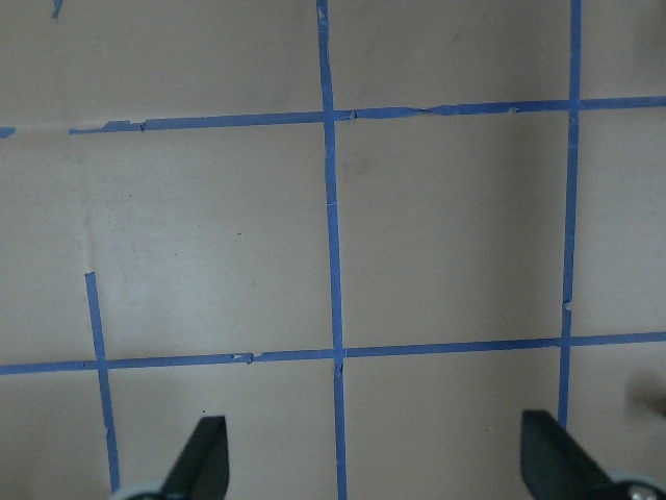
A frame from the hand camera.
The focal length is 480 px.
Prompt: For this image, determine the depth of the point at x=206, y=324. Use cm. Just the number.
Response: 50.4

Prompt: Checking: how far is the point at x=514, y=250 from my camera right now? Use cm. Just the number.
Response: 49.4

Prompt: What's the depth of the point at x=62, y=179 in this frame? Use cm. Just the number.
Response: 47.4

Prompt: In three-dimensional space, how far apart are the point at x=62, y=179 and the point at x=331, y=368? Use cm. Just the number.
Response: 33.1

